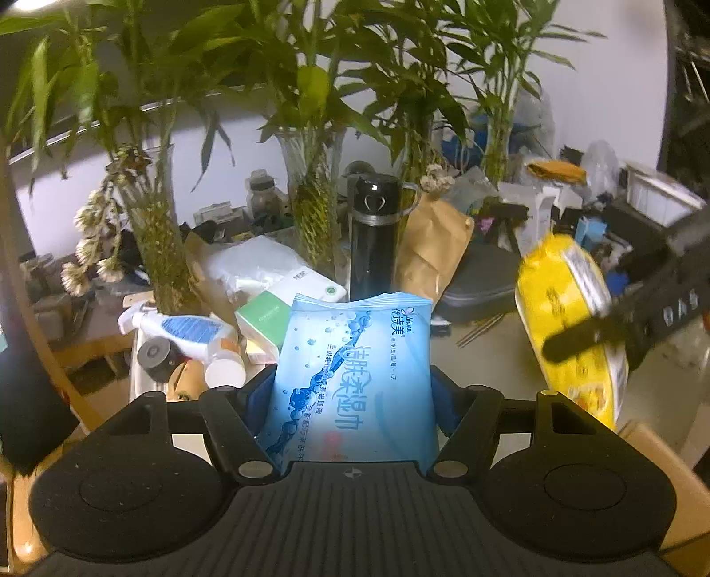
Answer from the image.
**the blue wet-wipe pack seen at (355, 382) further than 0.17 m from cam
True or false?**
False

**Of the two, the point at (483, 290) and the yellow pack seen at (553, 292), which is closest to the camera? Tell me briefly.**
The yellow pack seen at (553, 292) is in front.

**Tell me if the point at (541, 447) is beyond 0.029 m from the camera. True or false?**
True

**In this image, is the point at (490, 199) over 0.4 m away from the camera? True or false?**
True

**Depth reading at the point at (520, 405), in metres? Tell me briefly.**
That's 0.088 m.

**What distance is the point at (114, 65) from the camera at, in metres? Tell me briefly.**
Close to 0.250 m.

